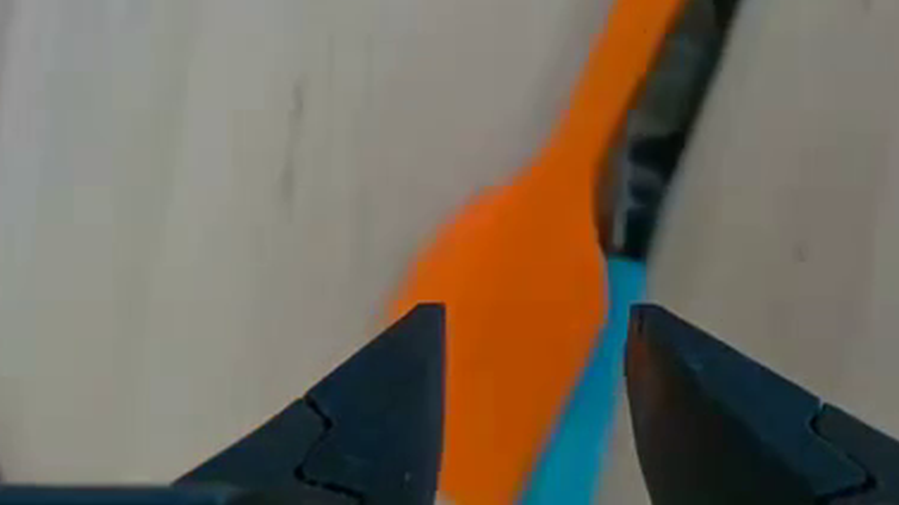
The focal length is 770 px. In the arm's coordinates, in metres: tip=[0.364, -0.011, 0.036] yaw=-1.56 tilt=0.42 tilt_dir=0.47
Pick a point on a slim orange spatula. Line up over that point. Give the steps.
Slim orange spatula: at (513, 327)
Where the gripper would land: (556, 309)
Error right in the image ≈ -0.008 m
Error up in the image ≈ -0.004 m
Image right, in the arm's axes = (cos(yaw), sin(yaw)) = (cos(-1.56), sin(-1.56)) = (0.011, -1.000)
Image up, in the arm's axes = (-sin(yaw), cos(yaw)) = (1.000, 0.011)
Move = error right × image right + error up × image up = -0.008 × (0.011, -1.000) + (-0.004) × (1.000, 0.011) = (-0.004, 0.008) m
New position = tip + move = (0.364, -0.011) + (-0.004, 0.008) = (0.360, -0.003) m
Distance to move = √((-0.004)² + 0.008²) = 0.009 m
Lined up before the move (within 0.02 m)? 0.009 < 0.02, so yes
